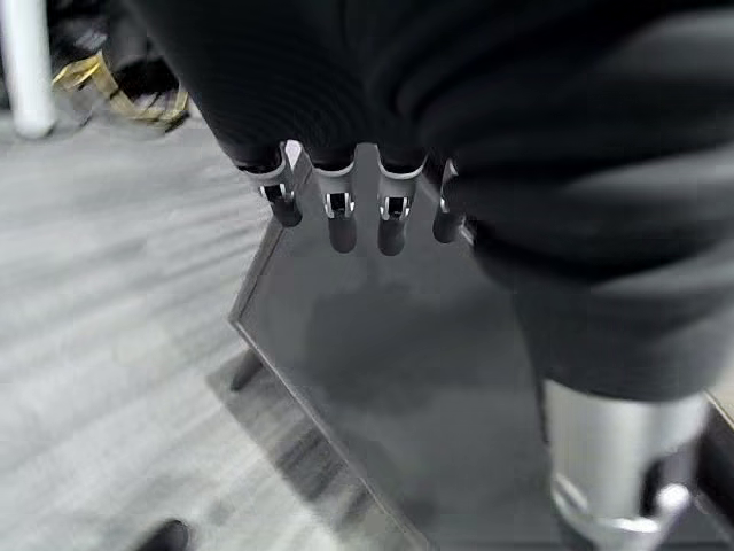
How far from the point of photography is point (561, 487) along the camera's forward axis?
9.0 centimetres

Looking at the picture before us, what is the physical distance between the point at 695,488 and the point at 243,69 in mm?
318

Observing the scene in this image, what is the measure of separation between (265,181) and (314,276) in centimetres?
24.2

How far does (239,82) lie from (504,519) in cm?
40.1

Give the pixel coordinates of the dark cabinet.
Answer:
[380,380]

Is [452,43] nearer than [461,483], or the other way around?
[452,43]

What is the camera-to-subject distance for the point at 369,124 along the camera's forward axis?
7.1cm

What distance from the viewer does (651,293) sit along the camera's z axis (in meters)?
0.051

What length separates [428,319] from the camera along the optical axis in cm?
29.6

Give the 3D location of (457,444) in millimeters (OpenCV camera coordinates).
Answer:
(79, 138, 338)

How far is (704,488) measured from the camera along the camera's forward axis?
0.715 ft

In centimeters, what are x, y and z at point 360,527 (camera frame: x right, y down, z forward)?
(-2.2, 38.9, 61.3)

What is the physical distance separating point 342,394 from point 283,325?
0.367 ft

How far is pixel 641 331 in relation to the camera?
2.16 inches

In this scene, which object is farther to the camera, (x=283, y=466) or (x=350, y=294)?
(x=283, y=466)

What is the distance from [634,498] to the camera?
0.078 metres

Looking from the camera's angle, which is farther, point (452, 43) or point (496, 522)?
point (496, 522)

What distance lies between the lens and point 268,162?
115 mm
